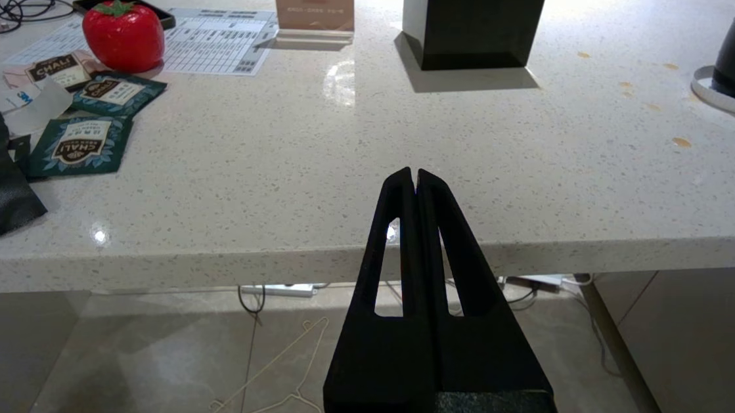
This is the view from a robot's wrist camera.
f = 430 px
1. How far does point (110, 69) lie from the point of view of this shot, in m?
0.486 meters
2. How far does point (194, 210) lie from the point of view of this shot, in m?
0.334 meters
3. How far does point (573, 102) lie from the point of view of this shot, in m?
0.459 meters
4. How far does point (693, 339) lie from the point of view of this shot, in m?
0.906 meters
